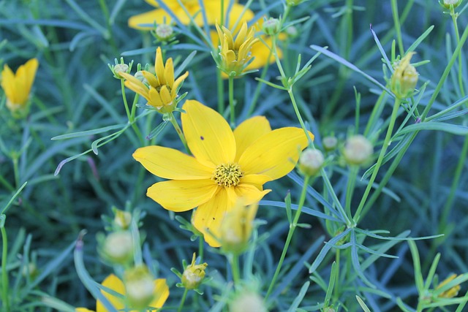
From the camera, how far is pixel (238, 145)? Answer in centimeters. 23.1 cm
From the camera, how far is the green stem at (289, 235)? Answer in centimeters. 19.2 cm
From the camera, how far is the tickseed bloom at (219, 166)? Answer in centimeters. 22.8 cm
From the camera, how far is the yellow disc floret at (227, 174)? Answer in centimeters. 22.5 cm
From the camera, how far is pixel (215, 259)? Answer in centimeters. 27.7 cm
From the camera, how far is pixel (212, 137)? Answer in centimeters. 22.8 cm
